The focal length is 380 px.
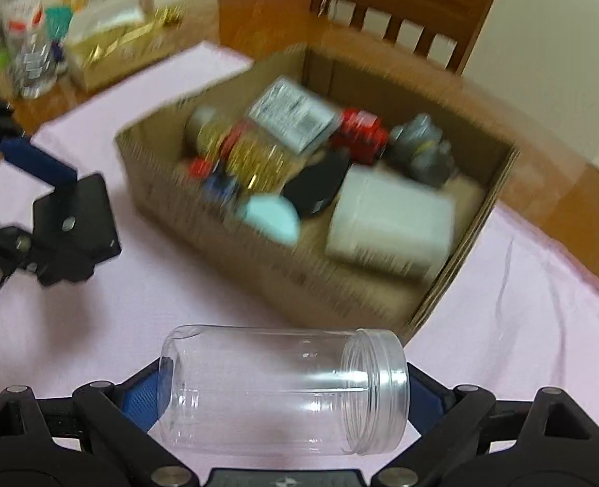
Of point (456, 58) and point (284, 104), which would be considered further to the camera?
point (456, 58)

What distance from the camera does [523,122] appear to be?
1.620ft

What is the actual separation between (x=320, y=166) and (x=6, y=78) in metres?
0.486

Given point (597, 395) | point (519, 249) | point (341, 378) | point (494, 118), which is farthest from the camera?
point (494, 118)

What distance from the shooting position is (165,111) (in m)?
0.288

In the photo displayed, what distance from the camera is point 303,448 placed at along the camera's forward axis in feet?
0.359

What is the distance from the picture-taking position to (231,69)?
0.470m

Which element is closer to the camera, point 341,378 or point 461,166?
point 341,378

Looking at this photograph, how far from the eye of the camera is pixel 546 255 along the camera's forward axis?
0.330 m

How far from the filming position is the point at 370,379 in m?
0.113

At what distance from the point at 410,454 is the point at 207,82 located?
474 mm

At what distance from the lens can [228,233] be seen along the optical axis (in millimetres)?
239

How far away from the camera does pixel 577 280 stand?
31.6 cm

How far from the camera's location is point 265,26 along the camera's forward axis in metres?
0.579

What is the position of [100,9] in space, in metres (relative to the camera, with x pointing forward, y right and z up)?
(0.391, -0.257, 0.318)

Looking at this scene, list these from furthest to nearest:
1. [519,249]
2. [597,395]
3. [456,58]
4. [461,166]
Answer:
[456,58]
[461,166]
[519,249]
[597,395]

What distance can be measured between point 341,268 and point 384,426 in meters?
0.177

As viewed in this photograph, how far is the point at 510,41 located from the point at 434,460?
2128 mm

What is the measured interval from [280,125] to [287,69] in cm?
8.5

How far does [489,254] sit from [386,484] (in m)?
0.318

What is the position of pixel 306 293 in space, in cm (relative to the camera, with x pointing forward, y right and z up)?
(22.5, 0.4, -2.9)

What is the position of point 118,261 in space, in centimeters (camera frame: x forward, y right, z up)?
(28.3, -14.4, -1.2)

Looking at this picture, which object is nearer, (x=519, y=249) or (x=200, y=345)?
(x=200, y=345)
